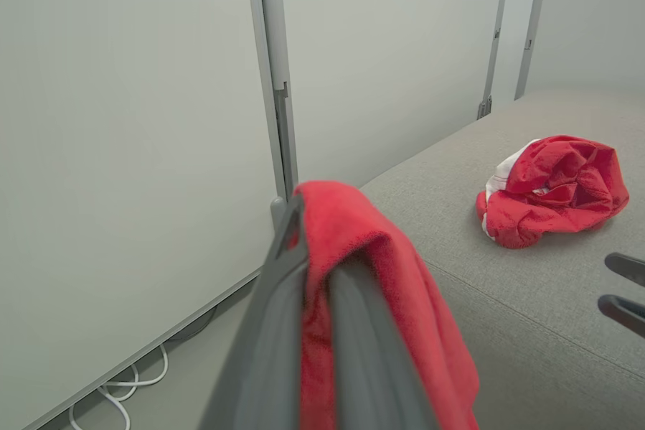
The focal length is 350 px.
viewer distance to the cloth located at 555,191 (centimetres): 44.5
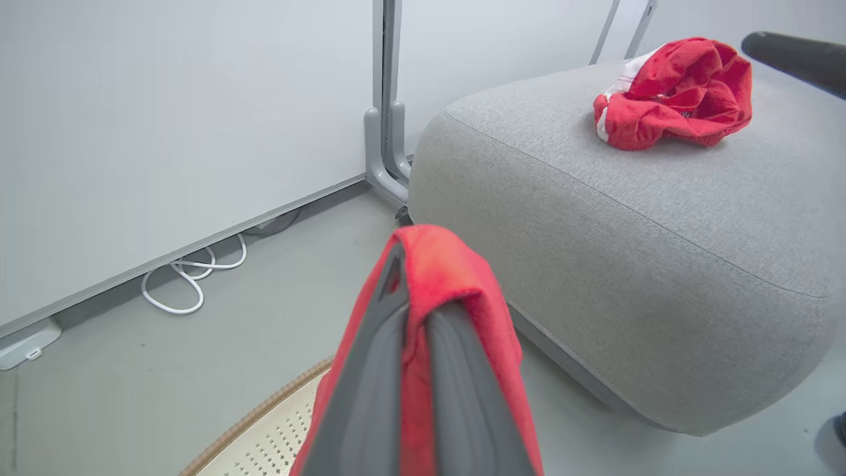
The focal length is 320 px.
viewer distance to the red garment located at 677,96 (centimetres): 37.5
